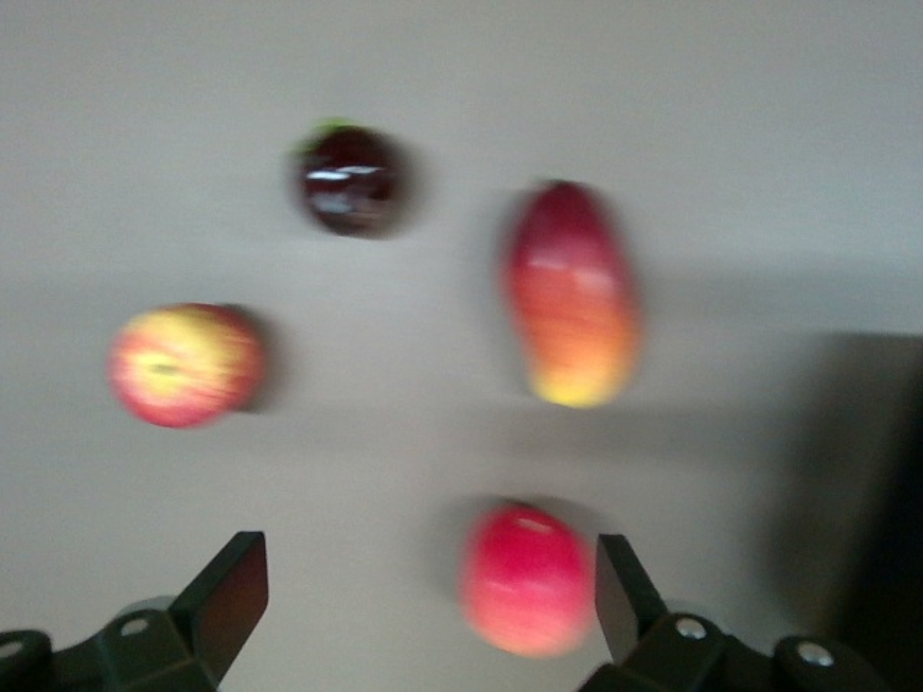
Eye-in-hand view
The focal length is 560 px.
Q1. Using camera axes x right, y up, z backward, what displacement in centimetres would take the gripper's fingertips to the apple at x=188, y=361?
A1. (-14.2, 5.7, -14.0)

